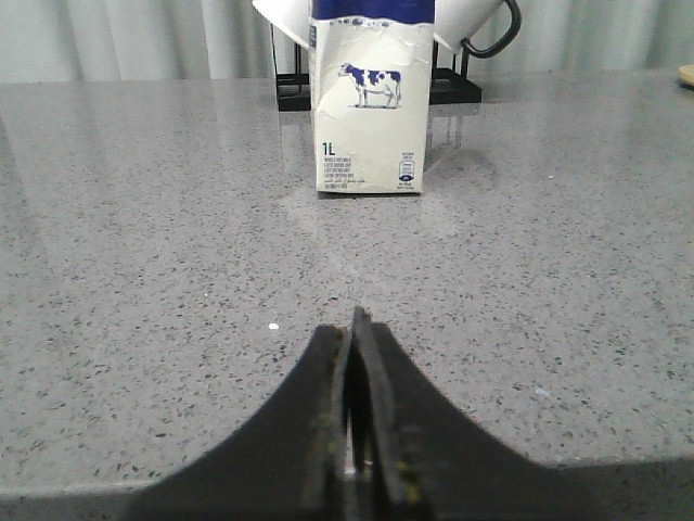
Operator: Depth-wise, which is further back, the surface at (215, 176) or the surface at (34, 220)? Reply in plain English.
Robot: The surface at (215, 176), I'd say.
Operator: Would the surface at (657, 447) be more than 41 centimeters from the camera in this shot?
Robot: No
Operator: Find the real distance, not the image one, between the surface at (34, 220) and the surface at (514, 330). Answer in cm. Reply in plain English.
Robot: About 29 centimeters.
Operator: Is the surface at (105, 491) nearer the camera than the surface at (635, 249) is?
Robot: Yes
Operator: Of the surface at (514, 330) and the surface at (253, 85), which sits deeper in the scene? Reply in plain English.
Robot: The surface at (253, 85), it's more distant.
